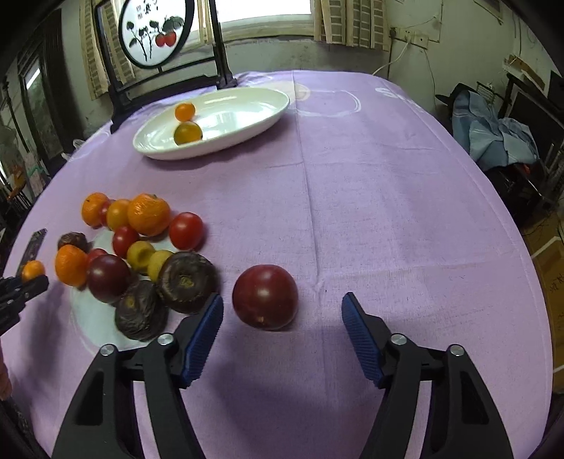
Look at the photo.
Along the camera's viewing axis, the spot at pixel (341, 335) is 122 millimetres out.
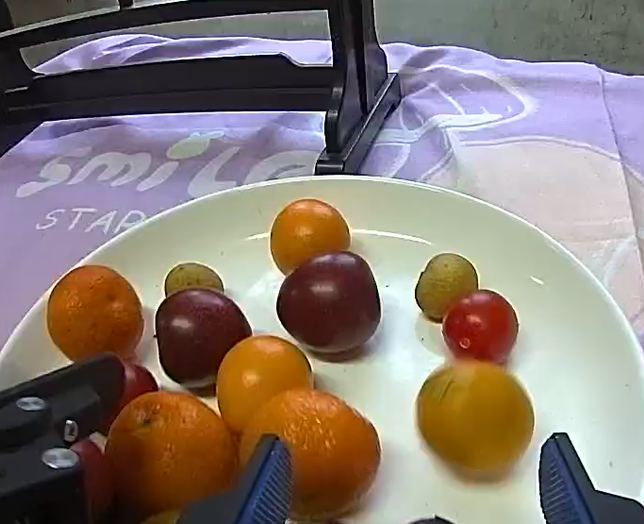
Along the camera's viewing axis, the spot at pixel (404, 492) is 183 millimetres out.
